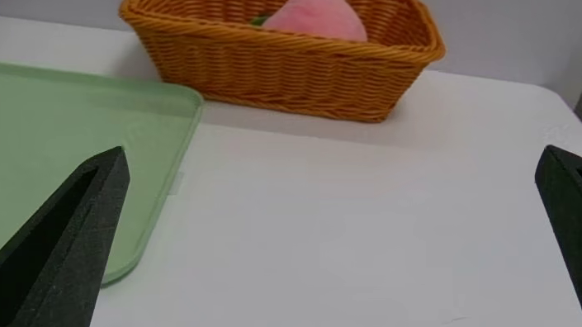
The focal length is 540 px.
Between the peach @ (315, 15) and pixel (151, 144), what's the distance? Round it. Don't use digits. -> eight inches
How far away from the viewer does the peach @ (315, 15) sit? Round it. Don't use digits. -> twenty inches
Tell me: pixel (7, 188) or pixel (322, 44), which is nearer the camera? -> pixel (7, 188)
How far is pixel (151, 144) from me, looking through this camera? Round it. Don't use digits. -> eighteen inches
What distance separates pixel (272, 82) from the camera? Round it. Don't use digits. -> twenty inches
